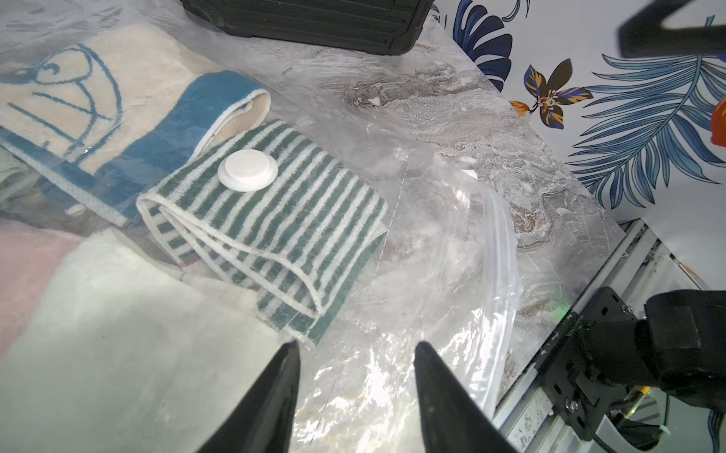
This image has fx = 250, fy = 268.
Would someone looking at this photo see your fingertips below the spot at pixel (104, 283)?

Yes.

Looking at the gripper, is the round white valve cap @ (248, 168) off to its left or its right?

left

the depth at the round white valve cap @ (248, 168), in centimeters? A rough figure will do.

Depth: 24 cm.

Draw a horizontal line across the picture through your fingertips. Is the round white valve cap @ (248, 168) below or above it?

In the picture, the round white valve cap @ (248, 168) is above the fingertips.

